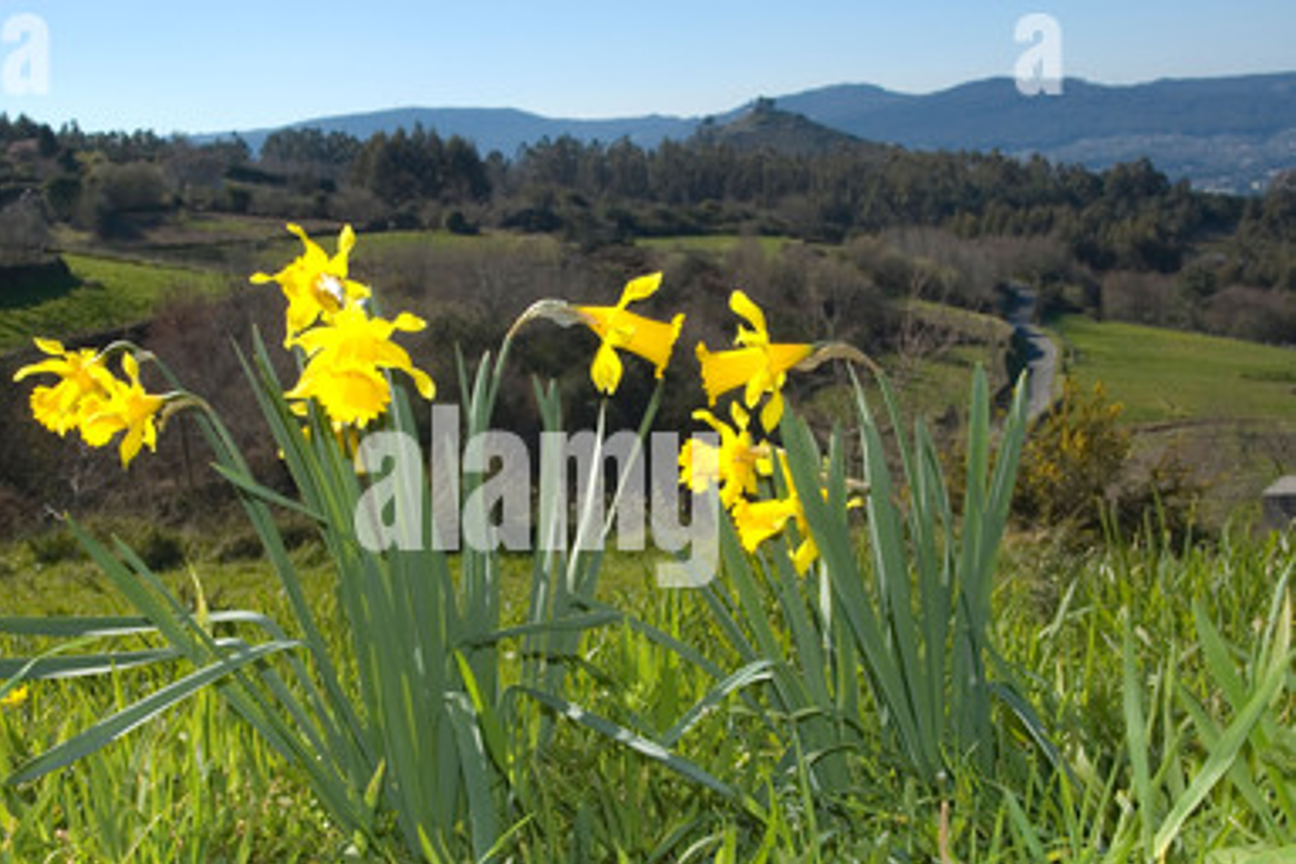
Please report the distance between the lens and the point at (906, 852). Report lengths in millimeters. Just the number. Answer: 892
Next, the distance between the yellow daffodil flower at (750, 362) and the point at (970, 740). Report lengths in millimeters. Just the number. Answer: 232
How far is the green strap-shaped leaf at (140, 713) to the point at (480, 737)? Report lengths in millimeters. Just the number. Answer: 164
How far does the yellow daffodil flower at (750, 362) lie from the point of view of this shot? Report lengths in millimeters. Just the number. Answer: 951
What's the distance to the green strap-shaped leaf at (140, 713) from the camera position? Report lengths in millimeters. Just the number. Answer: 865
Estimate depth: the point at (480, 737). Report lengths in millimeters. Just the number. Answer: 890
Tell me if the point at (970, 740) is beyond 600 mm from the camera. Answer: yes
